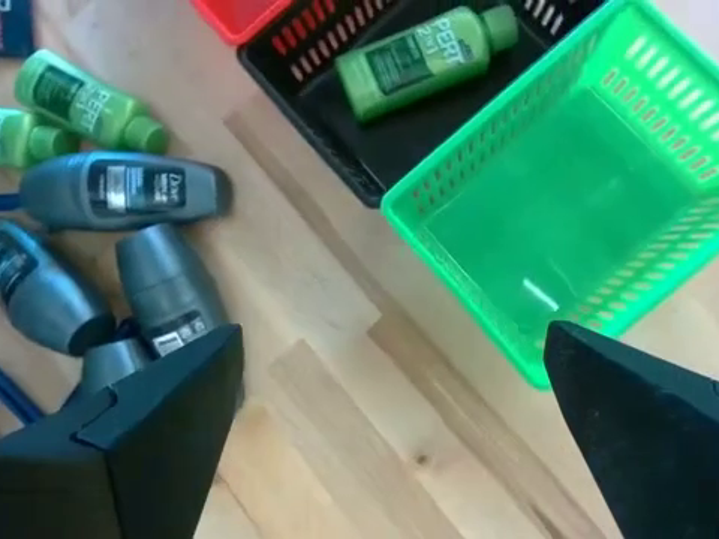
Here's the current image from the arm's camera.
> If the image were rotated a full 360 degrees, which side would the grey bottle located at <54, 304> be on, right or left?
left
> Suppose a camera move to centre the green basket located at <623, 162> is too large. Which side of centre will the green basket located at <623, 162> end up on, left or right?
left
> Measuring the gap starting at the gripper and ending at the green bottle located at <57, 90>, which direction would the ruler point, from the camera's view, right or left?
left
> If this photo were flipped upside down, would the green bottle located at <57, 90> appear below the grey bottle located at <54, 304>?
yes
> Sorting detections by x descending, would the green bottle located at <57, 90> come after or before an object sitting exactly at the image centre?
after
